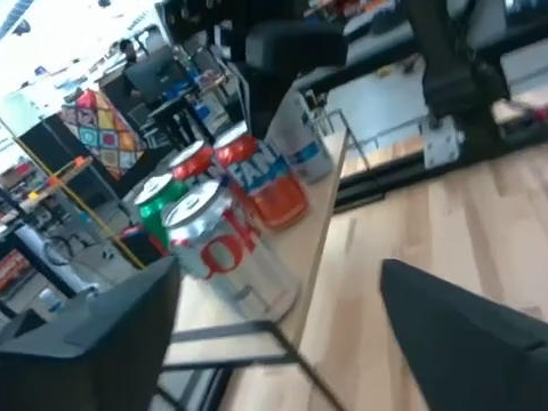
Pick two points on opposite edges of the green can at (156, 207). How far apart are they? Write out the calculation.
Real span ≈ 6.8 cm
Opposite edges: (148, 230), (169, 174)
Apparent span = sqrt((169 - 148)^2 + (230 - 174)^2) = 60 px
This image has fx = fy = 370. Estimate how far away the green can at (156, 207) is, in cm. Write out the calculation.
Distance = focal length * real span / apparent span = 370 * 6.8 / 60 = 41.9 cm
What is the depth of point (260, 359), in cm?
29.4
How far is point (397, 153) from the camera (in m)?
0.701
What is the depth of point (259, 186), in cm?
42.2
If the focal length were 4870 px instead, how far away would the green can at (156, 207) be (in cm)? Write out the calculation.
Distance = focal length * real span / apparent span = 4870 * 6.8 / 60 = 551.9 cm
